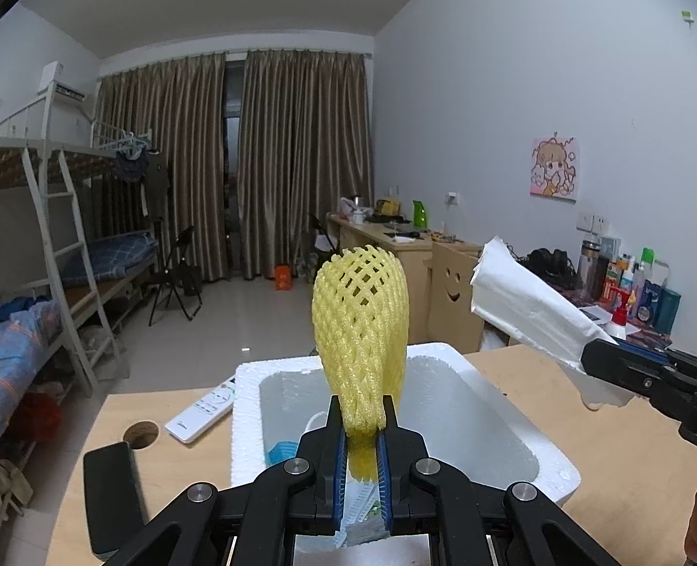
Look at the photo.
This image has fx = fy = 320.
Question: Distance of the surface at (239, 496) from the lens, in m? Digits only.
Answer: 0.063

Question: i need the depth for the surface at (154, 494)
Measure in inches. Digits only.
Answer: 9.5

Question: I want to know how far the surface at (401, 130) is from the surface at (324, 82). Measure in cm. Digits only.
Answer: 123.8

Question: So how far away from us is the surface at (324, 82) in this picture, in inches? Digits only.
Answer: 123.3

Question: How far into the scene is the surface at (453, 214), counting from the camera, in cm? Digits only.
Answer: 208.5

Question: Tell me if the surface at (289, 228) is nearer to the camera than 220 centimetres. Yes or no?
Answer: no

